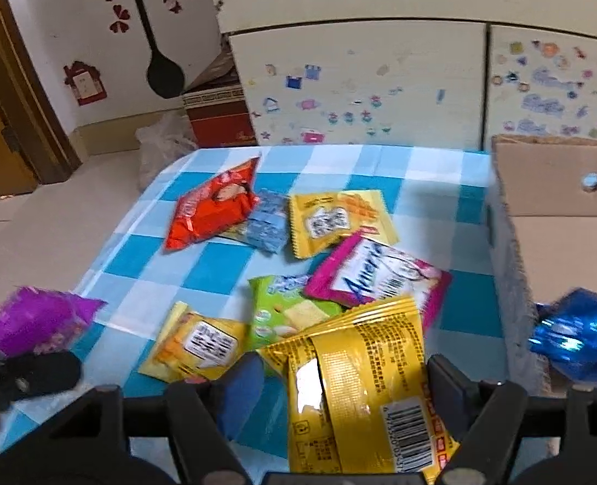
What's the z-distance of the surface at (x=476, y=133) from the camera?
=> 15.1 in
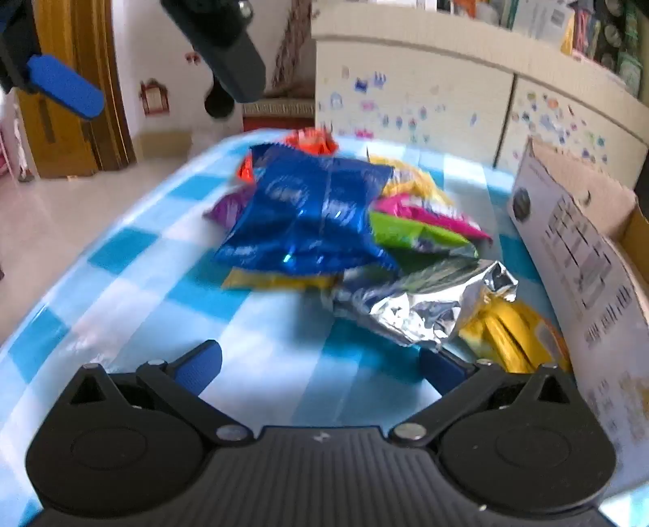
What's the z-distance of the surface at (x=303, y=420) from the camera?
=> 4.9 in
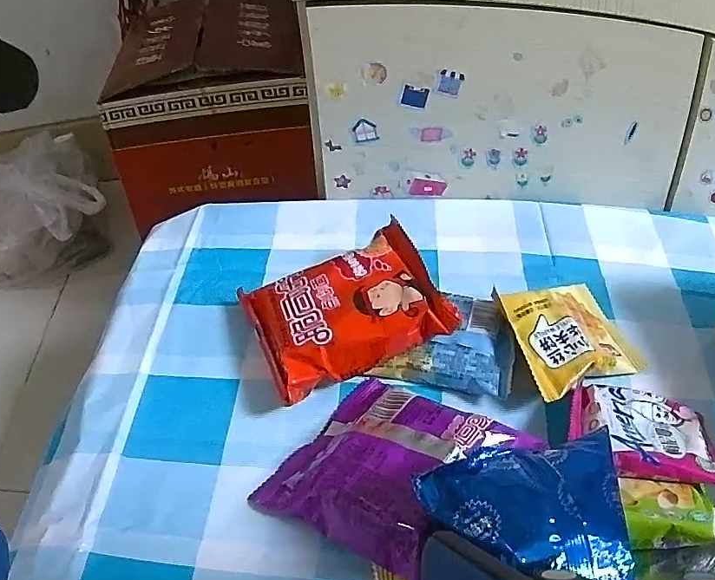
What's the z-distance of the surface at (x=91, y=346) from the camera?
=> 28.4 in
